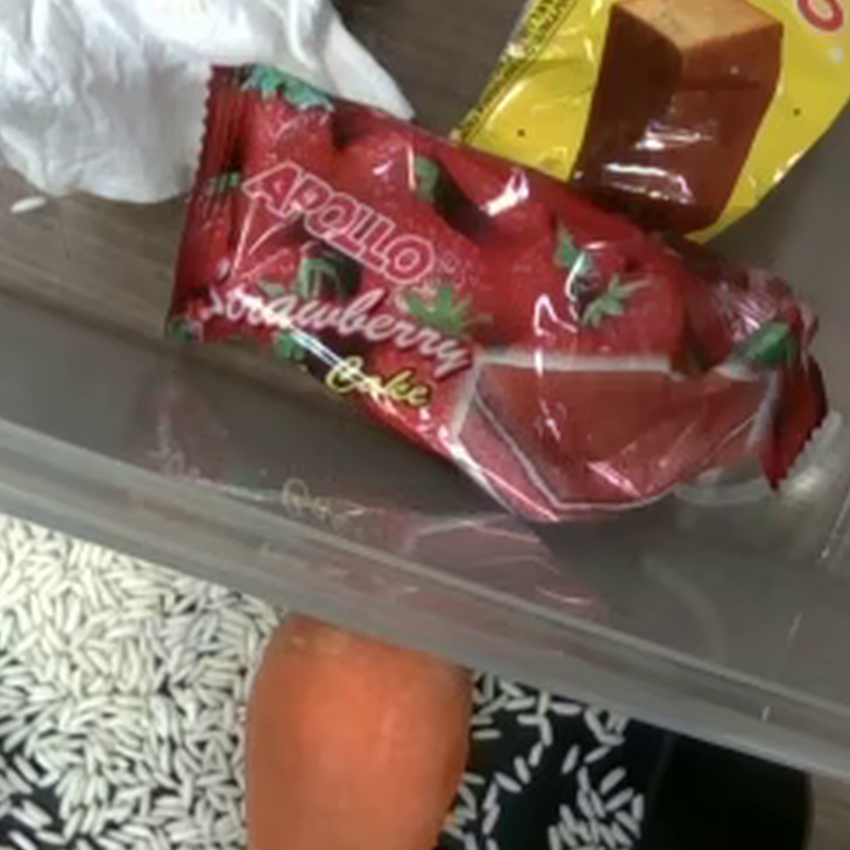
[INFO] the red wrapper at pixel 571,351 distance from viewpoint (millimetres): 186
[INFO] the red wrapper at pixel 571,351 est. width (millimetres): 49
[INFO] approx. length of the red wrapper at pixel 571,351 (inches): 4
